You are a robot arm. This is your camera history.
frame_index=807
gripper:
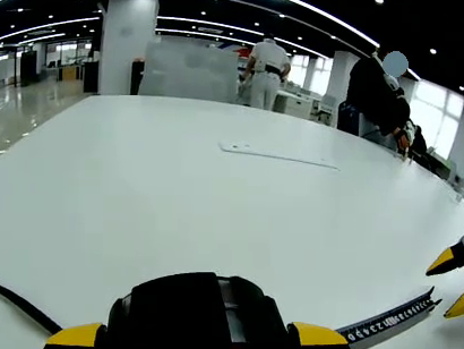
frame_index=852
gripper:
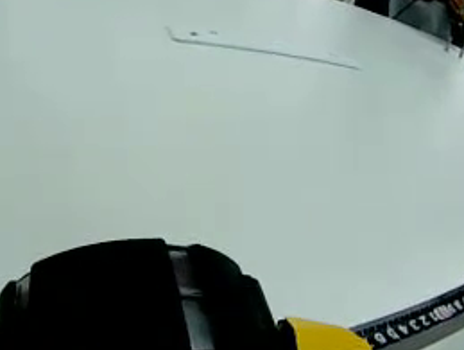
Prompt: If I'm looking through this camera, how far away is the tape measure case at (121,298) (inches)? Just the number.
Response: 3.0

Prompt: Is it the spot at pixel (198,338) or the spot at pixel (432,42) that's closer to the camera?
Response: spot at pixel (198,338)

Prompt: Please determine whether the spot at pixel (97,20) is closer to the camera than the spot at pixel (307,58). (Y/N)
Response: Y

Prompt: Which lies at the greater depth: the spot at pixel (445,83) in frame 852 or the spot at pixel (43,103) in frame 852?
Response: spot at pixel (445,83) in frame 852

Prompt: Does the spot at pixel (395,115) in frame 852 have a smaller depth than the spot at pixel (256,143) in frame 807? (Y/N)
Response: Y

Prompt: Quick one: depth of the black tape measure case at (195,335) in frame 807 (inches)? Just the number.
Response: 2.6

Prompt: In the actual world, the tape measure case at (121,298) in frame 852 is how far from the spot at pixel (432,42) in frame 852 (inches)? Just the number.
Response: 55.7

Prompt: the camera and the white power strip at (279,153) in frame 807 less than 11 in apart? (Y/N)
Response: N

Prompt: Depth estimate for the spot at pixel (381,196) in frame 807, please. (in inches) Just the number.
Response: 18.9

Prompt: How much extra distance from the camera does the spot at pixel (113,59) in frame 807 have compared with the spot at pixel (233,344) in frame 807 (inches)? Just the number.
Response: 139.6

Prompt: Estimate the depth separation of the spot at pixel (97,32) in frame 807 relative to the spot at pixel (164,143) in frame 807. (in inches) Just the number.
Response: 125.0

